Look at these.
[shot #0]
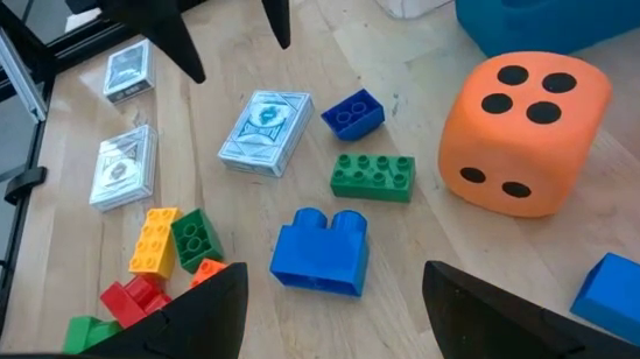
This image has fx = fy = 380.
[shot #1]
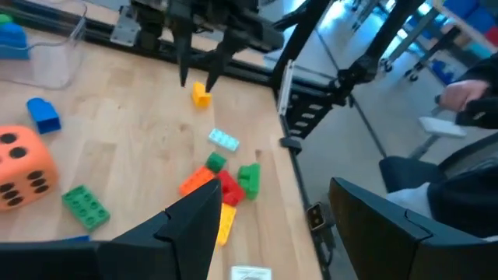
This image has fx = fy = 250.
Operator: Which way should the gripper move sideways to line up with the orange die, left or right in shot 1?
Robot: left
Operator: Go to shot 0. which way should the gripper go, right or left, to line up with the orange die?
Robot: right
